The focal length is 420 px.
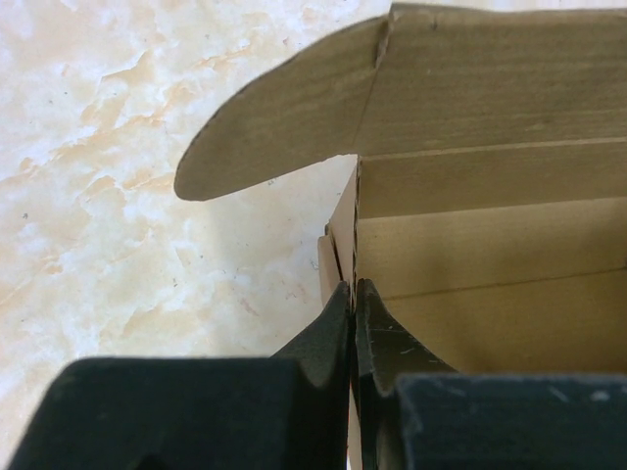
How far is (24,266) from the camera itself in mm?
212

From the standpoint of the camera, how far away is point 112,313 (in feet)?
0.692

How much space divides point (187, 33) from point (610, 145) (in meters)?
0.213

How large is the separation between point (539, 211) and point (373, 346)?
15.1 centimetres

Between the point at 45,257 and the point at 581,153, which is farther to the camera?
the point at 45,257

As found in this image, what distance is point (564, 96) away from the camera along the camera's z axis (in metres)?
0.089

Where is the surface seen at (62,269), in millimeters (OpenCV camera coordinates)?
(-119, 17, 213)

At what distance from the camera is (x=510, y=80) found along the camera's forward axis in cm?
8.2

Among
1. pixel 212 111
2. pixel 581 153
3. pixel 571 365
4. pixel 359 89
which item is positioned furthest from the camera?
pixel 212 111

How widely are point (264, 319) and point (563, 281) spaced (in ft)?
0.536

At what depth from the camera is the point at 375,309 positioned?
0.115 metres

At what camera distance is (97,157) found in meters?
0.223

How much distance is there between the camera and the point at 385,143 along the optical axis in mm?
110

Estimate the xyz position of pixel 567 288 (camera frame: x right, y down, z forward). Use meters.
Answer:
(0.139, 0.029, 0.218)

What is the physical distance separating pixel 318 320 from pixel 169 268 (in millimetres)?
130

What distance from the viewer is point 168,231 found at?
0.718 ft

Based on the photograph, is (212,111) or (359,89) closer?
(359,89)

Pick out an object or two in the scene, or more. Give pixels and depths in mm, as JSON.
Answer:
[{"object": "box", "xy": [522, 246], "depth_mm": 210}]
